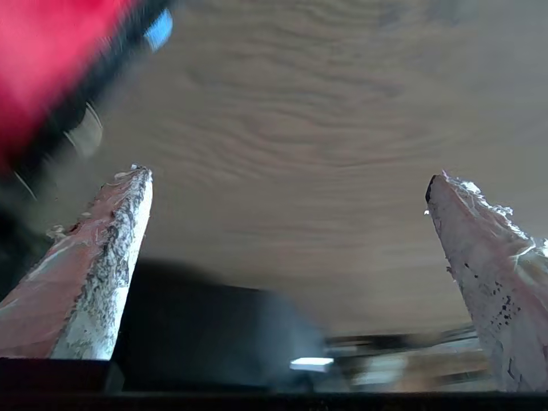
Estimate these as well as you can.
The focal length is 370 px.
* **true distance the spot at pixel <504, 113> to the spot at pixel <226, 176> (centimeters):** 22.9
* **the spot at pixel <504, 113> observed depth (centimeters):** 28.8
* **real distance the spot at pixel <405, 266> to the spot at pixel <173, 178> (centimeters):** 36.4
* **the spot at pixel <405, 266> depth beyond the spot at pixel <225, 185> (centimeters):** 18.9
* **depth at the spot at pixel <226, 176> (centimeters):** 33.8
